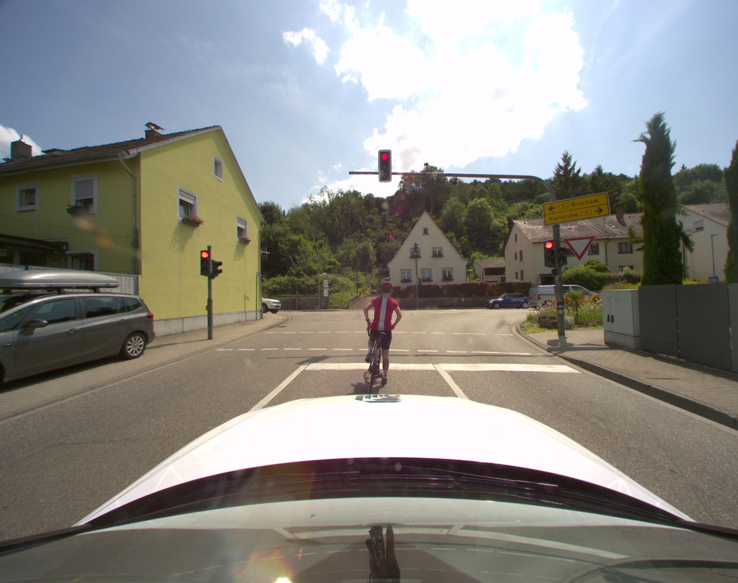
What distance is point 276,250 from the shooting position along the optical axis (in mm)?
42540

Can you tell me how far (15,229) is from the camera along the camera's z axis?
10630 millimetres

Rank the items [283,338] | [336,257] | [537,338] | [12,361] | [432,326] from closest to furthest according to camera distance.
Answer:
[12,361] → [537,338] → [283,338] → [432,326] → [336,257]

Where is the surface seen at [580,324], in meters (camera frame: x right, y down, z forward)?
(8.11, 1.36, 10.87)

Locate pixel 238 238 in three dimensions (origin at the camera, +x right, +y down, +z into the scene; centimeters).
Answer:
(-747, -282, 1524)

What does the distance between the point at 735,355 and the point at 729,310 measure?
71 cm

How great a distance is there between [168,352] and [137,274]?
371 cm

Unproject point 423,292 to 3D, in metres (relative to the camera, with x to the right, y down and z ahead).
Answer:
(5.25, 0.30, 29.42)

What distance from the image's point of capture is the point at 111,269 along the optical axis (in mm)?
9620

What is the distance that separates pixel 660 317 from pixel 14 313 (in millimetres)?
12043

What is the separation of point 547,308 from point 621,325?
16.7ft

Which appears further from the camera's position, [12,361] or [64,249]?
[64,249]

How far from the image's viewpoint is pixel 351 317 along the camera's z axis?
17.0 metres

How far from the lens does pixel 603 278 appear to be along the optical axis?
2700 cm

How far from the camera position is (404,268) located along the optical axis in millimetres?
35091

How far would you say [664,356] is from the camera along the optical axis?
5.48 m

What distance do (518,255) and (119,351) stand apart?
4156 centimetres

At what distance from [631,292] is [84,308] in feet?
39.6

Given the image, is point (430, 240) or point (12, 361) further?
point (430, 240)

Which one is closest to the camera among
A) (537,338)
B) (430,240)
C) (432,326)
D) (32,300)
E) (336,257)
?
(32,300)

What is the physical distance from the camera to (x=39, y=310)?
500 cm

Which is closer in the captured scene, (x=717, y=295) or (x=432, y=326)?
(x=717, y=295)

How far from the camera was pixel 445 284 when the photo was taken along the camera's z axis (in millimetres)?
29138
